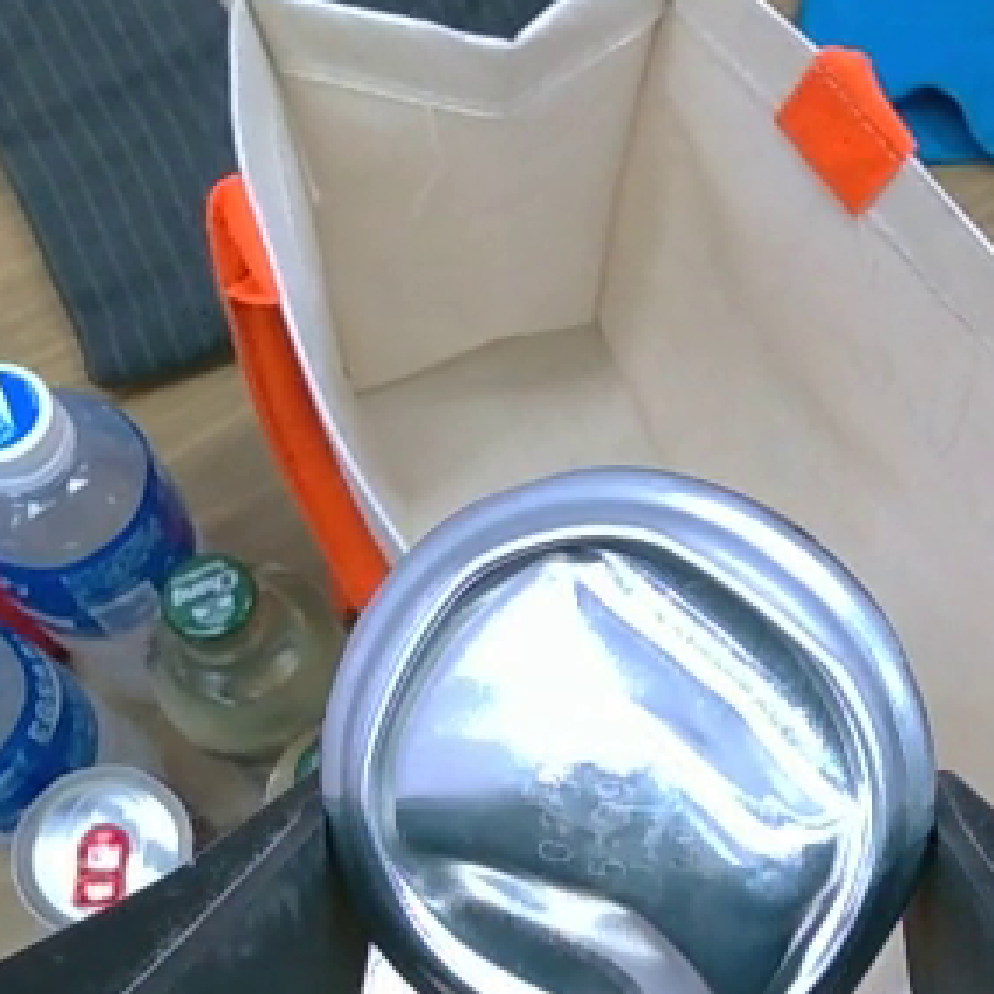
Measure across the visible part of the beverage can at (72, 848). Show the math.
Real span ≈ 5.0 cm
Endpoints: (16, 877), (176, 797)
Apparent span = √((176 − 16)² + (877 − 797)²) = 179 px
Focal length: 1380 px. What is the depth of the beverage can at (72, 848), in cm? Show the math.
Distance = focal length × real span ÷ apparent span = 1380 × 5.0 ÷ 179 = 38.5 cm
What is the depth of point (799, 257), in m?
0.434
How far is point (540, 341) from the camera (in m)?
0.605
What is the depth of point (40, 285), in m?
0.597
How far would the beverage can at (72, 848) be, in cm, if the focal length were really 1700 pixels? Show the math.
Distance = focal length × real span ÷ apparent span = 1700 × 5.0 ÷ 179 = 47.5 cm
